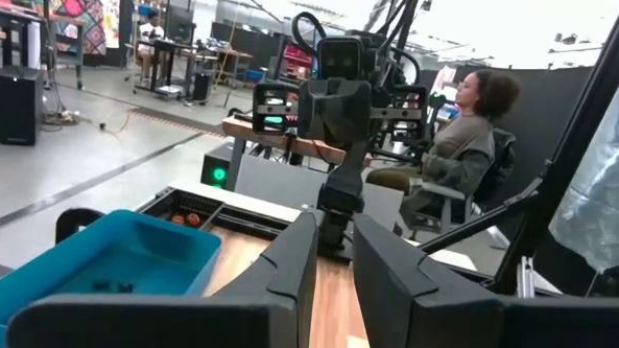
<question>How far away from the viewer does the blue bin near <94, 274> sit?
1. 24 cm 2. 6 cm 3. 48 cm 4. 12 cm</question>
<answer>3</answer>
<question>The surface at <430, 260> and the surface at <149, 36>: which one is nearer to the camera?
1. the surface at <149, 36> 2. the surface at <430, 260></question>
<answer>2</answer>
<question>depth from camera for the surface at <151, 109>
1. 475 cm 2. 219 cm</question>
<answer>1</answer>
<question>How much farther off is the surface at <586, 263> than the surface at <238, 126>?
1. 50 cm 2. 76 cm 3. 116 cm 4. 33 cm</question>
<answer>1</answer>
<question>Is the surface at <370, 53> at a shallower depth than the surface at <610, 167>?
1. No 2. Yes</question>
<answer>2</answer>
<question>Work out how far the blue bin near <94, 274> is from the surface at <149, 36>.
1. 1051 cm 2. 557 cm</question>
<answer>2</answer>
